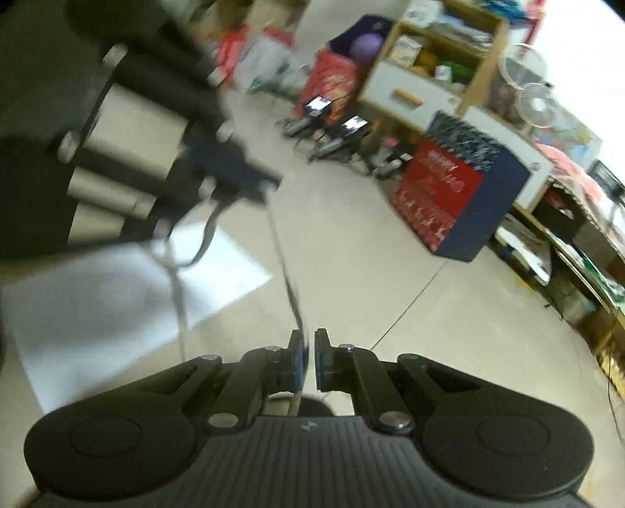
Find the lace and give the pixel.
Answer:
[285, 270]

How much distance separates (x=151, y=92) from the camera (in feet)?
0.275

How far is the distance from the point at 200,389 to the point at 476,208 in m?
0.647

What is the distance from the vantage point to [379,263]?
19.41 inches

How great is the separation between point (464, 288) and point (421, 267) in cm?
12.3

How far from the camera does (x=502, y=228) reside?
34.23 inches

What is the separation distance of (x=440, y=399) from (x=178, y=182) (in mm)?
115

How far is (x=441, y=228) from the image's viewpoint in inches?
23.42

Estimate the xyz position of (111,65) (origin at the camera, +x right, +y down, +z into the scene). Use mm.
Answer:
(-71, -72, 68)

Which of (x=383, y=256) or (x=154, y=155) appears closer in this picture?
(x=154, y=155)

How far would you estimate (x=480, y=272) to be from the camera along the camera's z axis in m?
0.686

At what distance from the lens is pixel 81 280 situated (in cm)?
23.6

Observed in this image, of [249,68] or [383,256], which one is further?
[249,68]

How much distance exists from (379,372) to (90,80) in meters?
0.140

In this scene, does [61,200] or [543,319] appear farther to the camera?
[543,319]

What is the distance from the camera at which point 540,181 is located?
2.324 feet

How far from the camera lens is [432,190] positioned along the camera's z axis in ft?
2.012

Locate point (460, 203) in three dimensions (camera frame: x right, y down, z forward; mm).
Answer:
(327, -132, 550)
